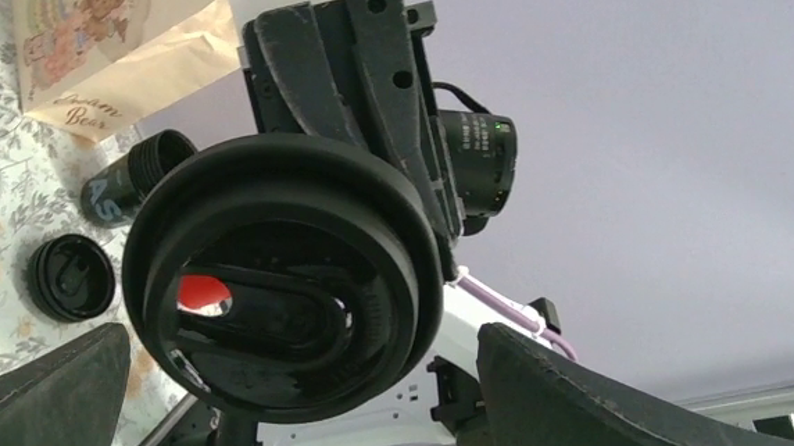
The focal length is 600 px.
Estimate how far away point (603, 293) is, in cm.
79.9
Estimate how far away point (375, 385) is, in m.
0.160
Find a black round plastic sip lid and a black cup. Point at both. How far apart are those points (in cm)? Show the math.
Black round plastic sip lid: pixel (71, 271), depth: about 61.0 cm
Black cup: pixel (117, 189), depth: about 65.9 cm
Difference in the image plane: about 9.4 cm
Depth difference = 65.9 - 61.0 = 4.9 cm
Straight-line distance = sqrt(difference in the image plane^2 + depth difference^2) = sqrt(9.4^2 + 4.9^2) = 10.6 cm
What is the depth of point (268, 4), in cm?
24.4
